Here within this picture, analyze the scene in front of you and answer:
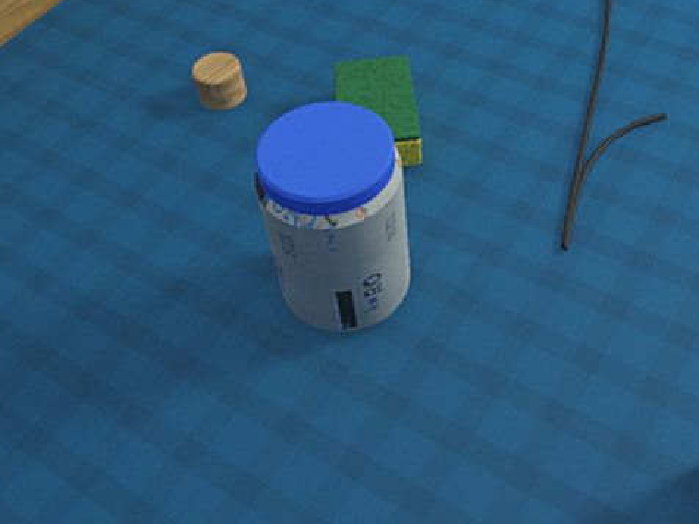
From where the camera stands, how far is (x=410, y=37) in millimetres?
723

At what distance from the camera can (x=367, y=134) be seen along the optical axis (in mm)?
477

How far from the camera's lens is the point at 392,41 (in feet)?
2.37

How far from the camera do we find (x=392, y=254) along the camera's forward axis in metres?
0.51

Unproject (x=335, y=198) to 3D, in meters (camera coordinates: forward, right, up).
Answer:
(0.452, -0.007, 0.033)

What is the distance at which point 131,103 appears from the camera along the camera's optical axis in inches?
27.74

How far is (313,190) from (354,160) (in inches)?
1.15

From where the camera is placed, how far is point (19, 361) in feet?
1.85

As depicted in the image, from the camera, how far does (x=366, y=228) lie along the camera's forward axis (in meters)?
0.47

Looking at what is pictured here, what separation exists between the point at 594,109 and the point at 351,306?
0.860 ft

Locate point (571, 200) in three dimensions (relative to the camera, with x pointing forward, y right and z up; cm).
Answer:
(59.2, 15.4, 4.3)

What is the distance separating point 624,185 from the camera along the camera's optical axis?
1.976 feet

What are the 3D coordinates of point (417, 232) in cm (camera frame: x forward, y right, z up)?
(59.5, 4.7, 2.0)

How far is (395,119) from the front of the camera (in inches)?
24.36
